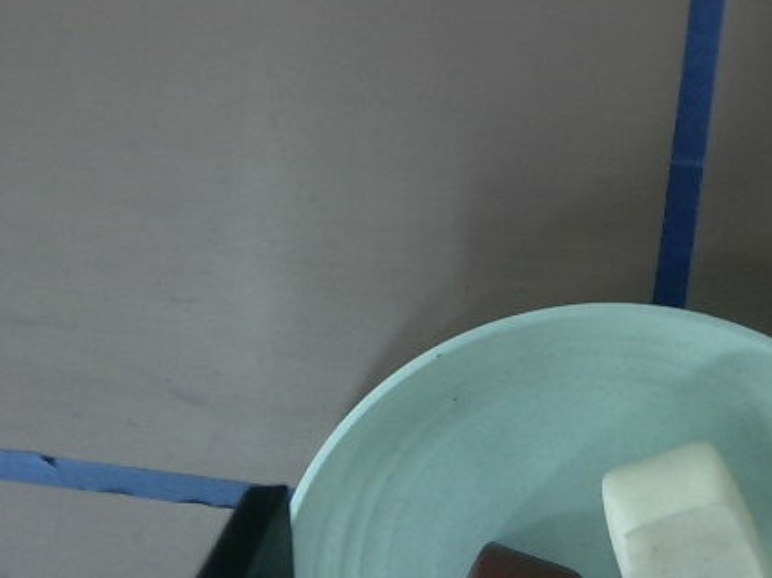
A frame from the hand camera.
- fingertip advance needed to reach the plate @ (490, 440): 9.6 centimeters
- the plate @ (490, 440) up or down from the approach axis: Down
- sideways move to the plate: Left by 0.8 centimeters
